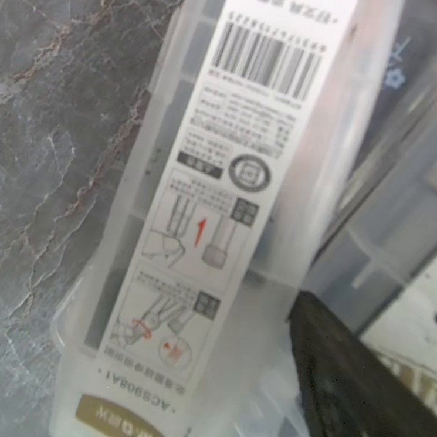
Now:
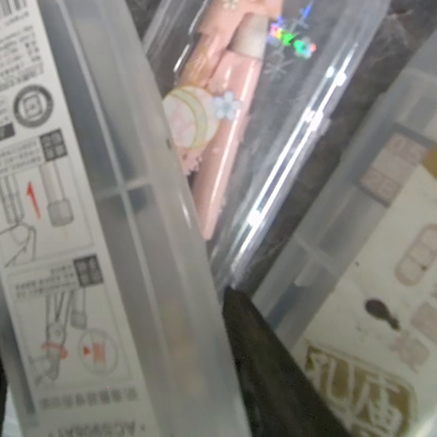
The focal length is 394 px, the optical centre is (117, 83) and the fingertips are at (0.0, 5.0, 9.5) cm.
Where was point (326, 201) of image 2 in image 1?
[384, 195]
